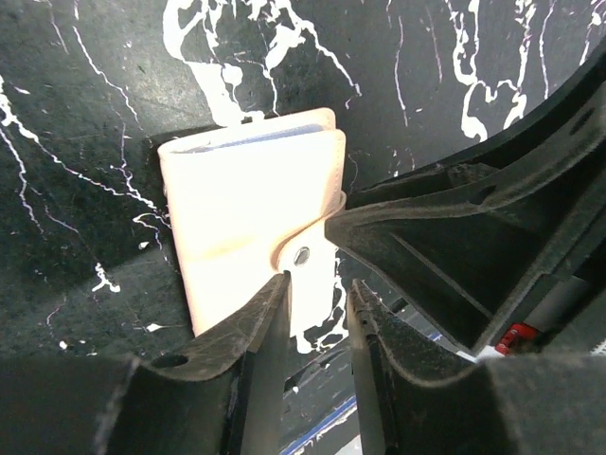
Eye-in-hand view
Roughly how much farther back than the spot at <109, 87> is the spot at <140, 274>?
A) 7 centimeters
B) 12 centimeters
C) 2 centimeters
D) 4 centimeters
D
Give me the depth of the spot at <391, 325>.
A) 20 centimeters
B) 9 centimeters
B
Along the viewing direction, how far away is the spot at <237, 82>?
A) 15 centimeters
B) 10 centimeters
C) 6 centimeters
A
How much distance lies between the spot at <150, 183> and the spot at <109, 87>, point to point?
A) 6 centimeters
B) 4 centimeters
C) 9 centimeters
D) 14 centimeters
B
